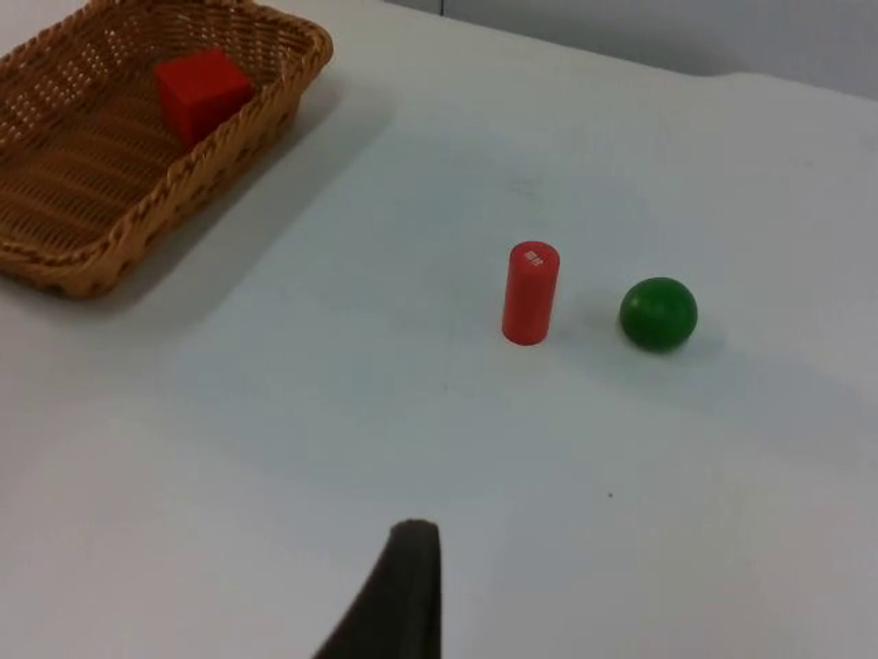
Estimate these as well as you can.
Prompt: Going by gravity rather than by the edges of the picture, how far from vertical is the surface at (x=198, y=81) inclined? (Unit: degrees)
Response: 88

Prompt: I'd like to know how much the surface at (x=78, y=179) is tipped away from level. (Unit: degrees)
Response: 2

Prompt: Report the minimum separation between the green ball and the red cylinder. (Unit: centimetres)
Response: 4.2

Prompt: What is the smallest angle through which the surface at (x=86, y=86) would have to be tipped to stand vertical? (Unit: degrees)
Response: 20

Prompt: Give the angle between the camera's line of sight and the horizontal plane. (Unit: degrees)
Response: 48

